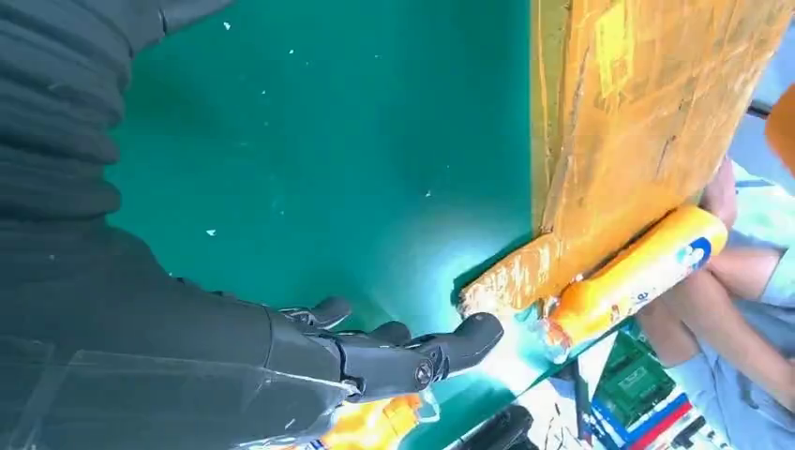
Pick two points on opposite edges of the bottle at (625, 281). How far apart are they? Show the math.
Real span ≈ 27.6 cm
Edges: (542, 339), (717, 218)
Apparent span = √((717 - 542)² + (339 - 218)²) = 213 px
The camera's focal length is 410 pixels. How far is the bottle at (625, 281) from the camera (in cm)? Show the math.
Depth = focal length · real span / apparent span = 410 · 27.6 / 213 = 53.1 cm
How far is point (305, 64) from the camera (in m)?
0.21
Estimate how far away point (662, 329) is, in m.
0.69
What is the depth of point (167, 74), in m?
0.19
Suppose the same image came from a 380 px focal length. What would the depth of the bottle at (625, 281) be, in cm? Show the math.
Depth = focal length · real span / apparent span = 380 · 27.6 / 213 = 49.2 cm
